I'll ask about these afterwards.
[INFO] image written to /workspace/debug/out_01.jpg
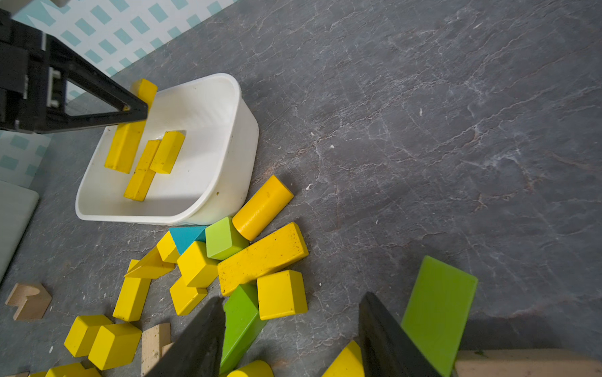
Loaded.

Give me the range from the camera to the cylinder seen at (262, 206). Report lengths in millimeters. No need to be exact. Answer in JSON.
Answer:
{"estimate_mm": 218}
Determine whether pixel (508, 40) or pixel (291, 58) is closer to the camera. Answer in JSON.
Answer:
{"estimate": "pixel (508, 40)"}
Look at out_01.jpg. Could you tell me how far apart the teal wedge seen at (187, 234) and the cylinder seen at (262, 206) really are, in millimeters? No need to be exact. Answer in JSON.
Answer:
{"estimate_mm": 91}
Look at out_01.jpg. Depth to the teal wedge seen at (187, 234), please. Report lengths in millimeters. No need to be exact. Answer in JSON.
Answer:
{"estimate_mm": 237}
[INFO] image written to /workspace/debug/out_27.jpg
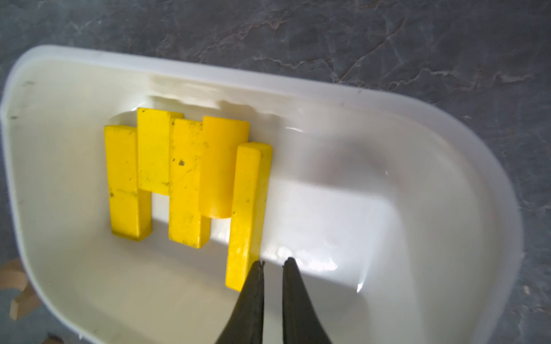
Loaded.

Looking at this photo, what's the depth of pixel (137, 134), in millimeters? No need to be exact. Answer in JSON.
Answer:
{"estimate_mm": 148}
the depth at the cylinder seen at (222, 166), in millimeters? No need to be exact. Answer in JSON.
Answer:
{"estimate_mm": 120}
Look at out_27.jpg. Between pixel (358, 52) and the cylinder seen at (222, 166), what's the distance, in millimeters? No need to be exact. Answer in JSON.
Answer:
{"estimate_mm": 105}
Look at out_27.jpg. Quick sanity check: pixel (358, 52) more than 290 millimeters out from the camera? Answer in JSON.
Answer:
{"estimate": false}
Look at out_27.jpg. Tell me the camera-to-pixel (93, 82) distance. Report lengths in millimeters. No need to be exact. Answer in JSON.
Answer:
{"estimate_mm": 121}
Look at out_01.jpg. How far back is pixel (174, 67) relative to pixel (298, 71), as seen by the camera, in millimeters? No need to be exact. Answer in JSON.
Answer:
{"estimate_mm": 147}
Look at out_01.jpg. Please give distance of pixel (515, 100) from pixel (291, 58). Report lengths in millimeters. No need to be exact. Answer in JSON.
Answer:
{"estimate_mm": 247}
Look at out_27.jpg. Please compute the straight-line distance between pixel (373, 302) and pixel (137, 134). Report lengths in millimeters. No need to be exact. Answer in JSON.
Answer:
{"estimate_mm": 209}
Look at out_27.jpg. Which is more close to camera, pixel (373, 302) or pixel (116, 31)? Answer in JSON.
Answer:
{"estimate": "pixel (373, 302)"}
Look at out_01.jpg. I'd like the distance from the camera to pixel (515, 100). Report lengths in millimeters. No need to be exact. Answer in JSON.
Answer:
{"estimate_mm": 193}
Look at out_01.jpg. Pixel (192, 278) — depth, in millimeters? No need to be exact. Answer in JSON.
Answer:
{"estimate_mm": 217}
